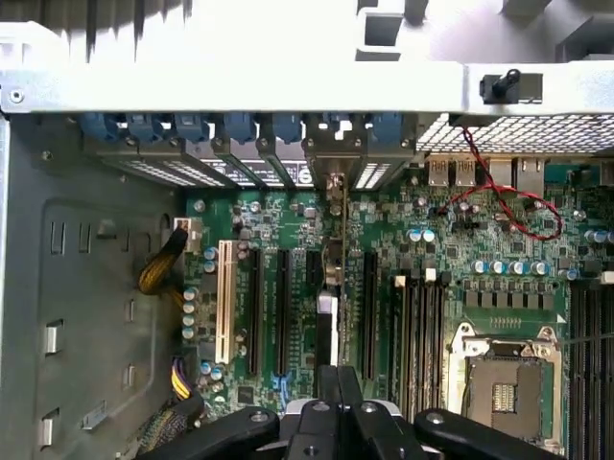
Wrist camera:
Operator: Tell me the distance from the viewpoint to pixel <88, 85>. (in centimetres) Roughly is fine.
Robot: I'd say 13 centimetres.
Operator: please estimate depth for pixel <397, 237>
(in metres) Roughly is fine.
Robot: Somewhere near 0.27 metres.
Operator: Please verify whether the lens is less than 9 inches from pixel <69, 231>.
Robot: yep
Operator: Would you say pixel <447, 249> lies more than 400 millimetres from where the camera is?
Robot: nope
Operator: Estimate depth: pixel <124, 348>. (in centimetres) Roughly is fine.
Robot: Close to 21 centimetres.
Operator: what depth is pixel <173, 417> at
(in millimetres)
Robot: Close to 208 millimetres.
